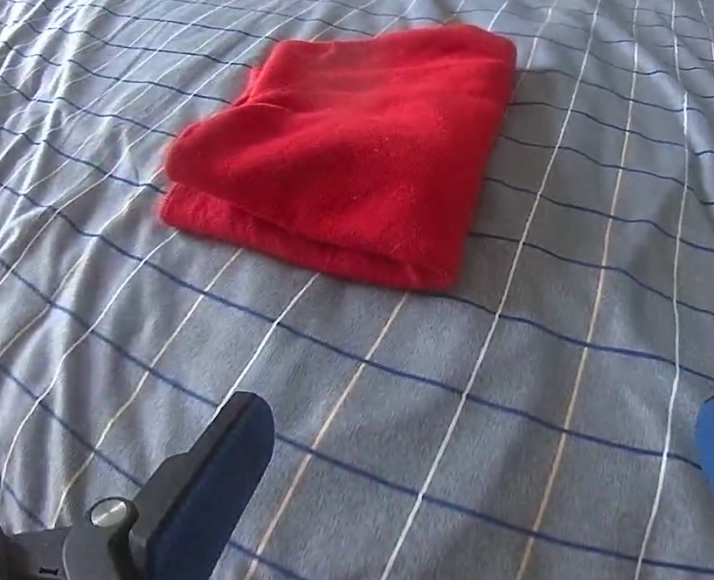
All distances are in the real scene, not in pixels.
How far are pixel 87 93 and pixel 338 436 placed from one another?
405mm

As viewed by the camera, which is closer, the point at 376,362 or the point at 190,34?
the point at 376,362

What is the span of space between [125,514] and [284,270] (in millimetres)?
226

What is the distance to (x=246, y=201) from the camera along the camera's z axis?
0.30 meters

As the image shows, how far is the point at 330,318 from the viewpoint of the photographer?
10.88 inches

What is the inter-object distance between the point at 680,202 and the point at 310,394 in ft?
0.89

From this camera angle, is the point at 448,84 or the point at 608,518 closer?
the point at 608,518

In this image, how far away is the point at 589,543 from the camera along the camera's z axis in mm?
194

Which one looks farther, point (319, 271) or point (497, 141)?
point (497, 141)

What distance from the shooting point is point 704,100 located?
15.12 inches

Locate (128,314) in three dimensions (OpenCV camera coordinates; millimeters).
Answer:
(-130, 15, 285)

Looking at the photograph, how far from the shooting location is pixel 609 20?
0.48 m

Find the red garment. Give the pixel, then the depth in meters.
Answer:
[349,155], 0.295 meters

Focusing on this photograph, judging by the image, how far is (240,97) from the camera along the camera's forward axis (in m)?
0.41

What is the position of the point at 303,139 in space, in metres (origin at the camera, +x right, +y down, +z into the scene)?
(-0.033, -0.086, 0.305)

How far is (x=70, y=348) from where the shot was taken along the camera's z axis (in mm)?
271

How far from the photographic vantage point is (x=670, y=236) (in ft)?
0.98

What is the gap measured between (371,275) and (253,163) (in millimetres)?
96
